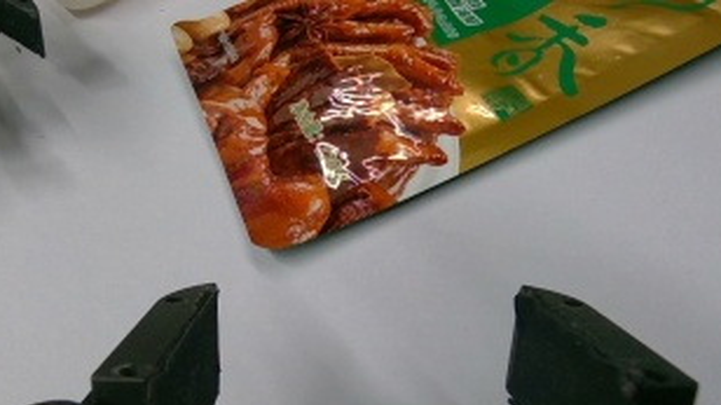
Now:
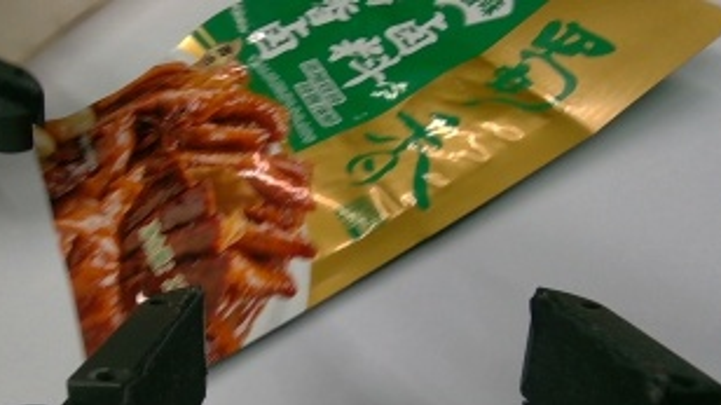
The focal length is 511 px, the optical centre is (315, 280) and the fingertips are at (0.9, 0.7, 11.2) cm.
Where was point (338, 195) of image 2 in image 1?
[484, 83]
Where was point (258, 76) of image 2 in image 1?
out of view
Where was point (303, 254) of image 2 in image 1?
[451, 130]
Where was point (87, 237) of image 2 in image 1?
[233, 115]
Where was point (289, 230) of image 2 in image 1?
[437, 110]
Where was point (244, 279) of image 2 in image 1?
[394, 149]
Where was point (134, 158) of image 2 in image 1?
[277, 49]
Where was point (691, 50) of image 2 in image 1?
out of view
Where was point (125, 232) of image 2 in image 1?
[273, 109]
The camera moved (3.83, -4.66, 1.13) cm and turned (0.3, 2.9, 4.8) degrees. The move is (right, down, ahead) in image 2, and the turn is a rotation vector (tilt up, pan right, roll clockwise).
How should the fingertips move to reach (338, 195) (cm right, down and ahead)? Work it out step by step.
Match in image 1: (484, 83)
Lens distortion: small
With the camera's turn undone = (484, 83) rotated by (-0.3, -2.9, -4.8) degrees = (439, 77)
Parallax in y = 77 - 195 = -118 px
Pixels from centre = 77 - 280 = -203 px
Depth = (focal length × move down - pixels from centre × move ahead) / parallax = (511 × (-4.66) - (-203) × 1.13) / (-118) = (-2381.26 - (-229.39)) / (-118) = -2151.87 / (-118) = 18.2 cm
Right of the camera = (x - centre x) × depth / focal length = (338 - 315) × 18.2 / 511 = 0.8 cm
Down from the camera = (y - centre y) × depth / focal length = (195 - 280) × 18.2 / 511 = -3.0 cm
From the fingertips = (right, down, depth) - fingertips = (0.8, -3.0, 18.2) - (0.9, 0.7, 11.2) = (-0.1, -3.7, 7.0) cm
If I closed now, would that point be between the fingertips? no
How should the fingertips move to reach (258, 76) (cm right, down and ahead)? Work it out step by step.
Match in image 1: out of view, so can't triangulate
Estimated depth ≈ 21.4 cm
Right of the camera = (x - centre x) × depth / focal length = (258 - 315) × 21.4 / 511 = -2.4 cm
Down from the camera = (y - centre y) × depth / focal length = (76 - 280) × 21.4 / 511 = -8.5 cm
From the fingertips = (right, down, depth) - fingertips = (-2.4, -8.5, 21.4) - (0.9, 0.7, 11.2) = (-3.3, -9.2, 10.2) cm
If I closed now, would that point be between the fingertips? no
